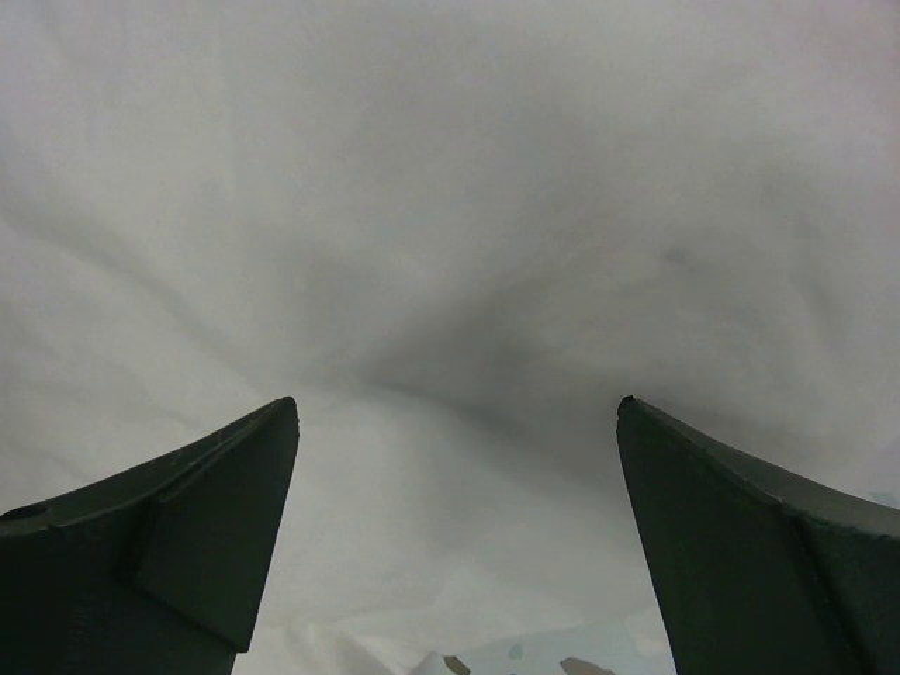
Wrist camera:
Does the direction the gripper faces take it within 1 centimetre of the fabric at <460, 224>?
no
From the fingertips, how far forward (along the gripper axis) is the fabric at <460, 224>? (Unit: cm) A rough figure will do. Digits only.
5
